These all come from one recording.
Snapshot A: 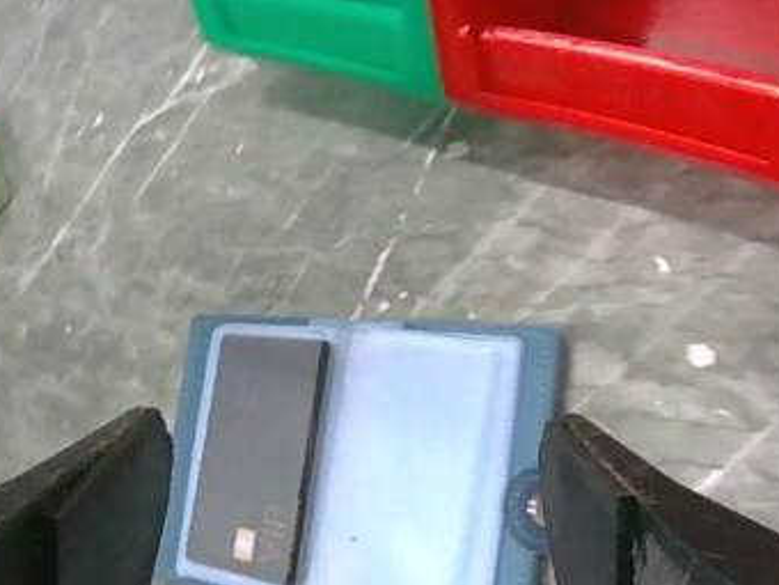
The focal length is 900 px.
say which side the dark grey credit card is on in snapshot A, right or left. left
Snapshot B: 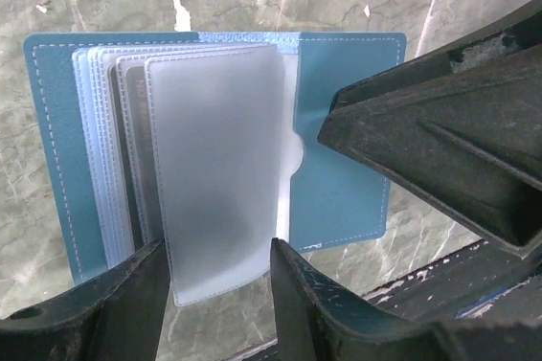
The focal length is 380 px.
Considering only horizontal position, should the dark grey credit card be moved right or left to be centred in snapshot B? right
